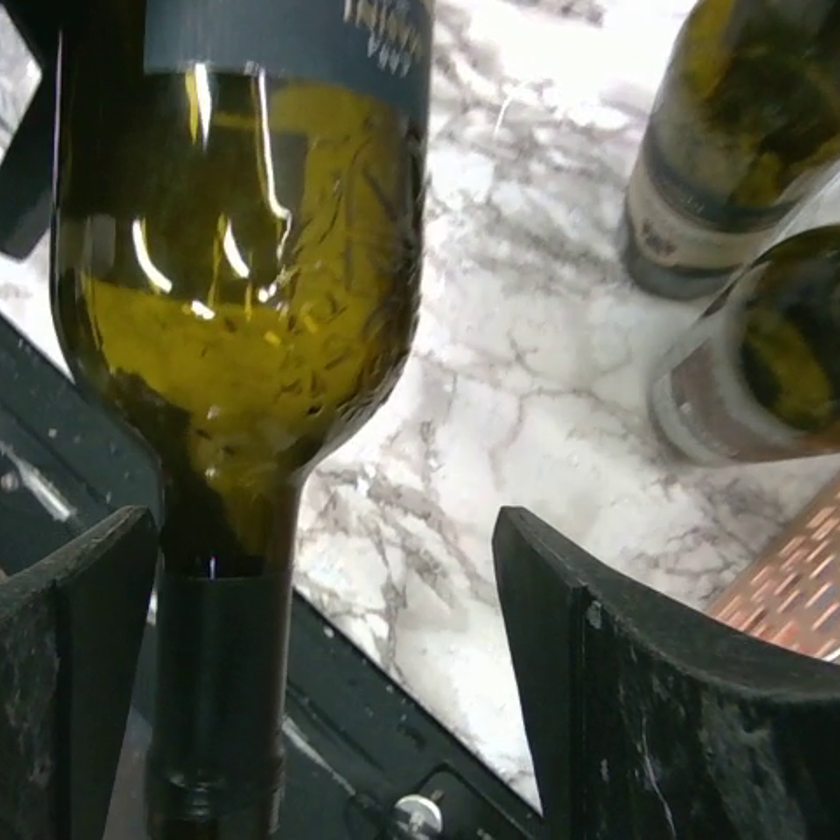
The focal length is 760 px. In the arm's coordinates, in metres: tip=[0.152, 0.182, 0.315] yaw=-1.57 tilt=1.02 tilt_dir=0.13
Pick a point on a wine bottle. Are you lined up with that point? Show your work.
Wine bottle: at (245, 105)
Going straight down, the gripper lands at: (458, 524)
Offset right in the picture ≈ -0.004 m
Offset up in the picture ≈ 0.065 m
Picture right, in the arm's axes = (cos(yaw), sin(yaw)) = (cos(-1.57), sin(-1.57)) = (0.001, -1.000)
Picture up, in the arm's axes = (-sin(yaw), cos(yaw)) = (1.000, 0.001)
Move = offset right × picture right + offset up × picture up = -0.004 × (0.001, -1.000) + 0.065 × (1.000, 0.001) = (0.065, 0.004) m
New position = tip + move = (0.152, 0.182) + (0.065, 0.004) = (0.217, 0.186) m
Distance to move = √(0.065² + 0.004²) = 0.065 m
Lined up (within 0.02 m)? 0.065 ≥ 0.02, so no
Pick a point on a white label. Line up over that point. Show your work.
White label: at (678, 244)
Going straight down, the gripper lands at: (458, 524)
Offset right in the picture ≈ 0.110 m
Offset up in the picture ≈ 0.125 m
Picture right, in the arm's axes = (cos(yaw), sin(yaw)) = (cos(-1.57), sin(-1.57)) = (0.001, -1.000)
Picture up, in the arm's axes = (-sin(yaw), cos(yaw)) = (1.000, 0.001)
Move = offset right × picture right + offset up × picture up = 0.110 × (0.001, -1.000) + 0.125 × (1.000, 0.001) = (0.125, -0.110) m
New position = tip + move = (0.152, 0.182) + (0.125, -0.110) = (0.277, 0.072) m
Distance to move = √(0.125² + (-0.110)²) = 0.167 m
Lined up to begin with (within 0.02 m)? 0.167 ≥ 0.02, so no
